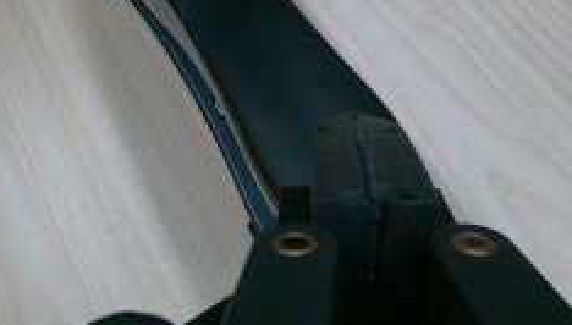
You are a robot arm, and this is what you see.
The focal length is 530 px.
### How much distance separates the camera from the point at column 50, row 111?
0.240 m.

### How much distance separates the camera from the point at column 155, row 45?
0.247 m.

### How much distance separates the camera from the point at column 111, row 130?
0.235 m.

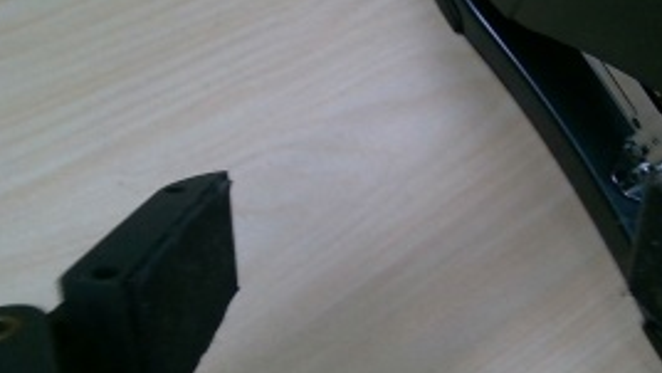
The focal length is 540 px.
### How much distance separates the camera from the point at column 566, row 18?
0.155 m.

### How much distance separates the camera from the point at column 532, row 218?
0.187 m.

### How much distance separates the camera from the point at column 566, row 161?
0.186 m.

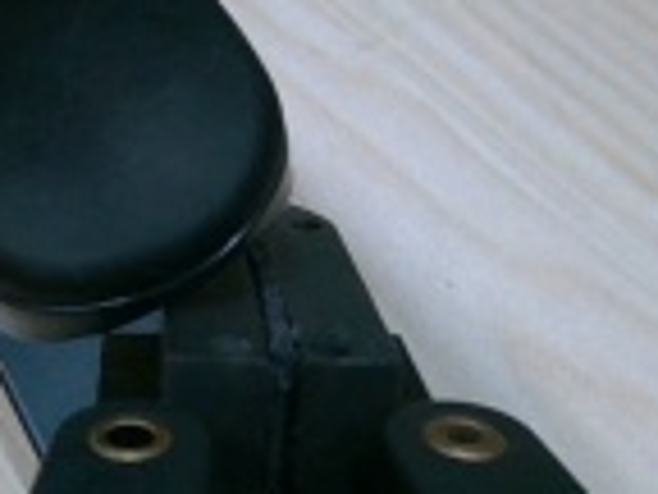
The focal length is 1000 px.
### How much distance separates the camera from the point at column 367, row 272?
0.227 m.

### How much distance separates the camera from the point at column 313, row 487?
0.080 m.

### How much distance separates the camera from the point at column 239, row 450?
0.079 m.

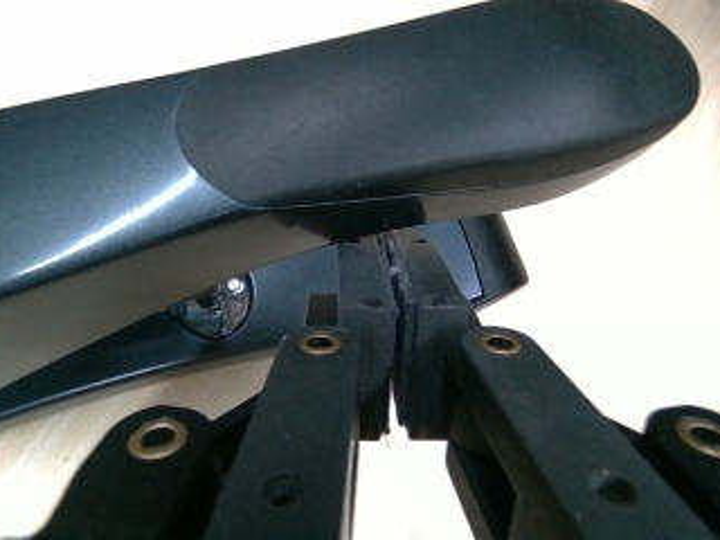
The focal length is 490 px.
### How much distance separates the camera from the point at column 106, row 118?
0.081 m.

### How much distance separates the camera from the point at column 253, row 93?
0.083 m.

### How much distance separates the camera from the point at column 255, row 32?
0.196 m.

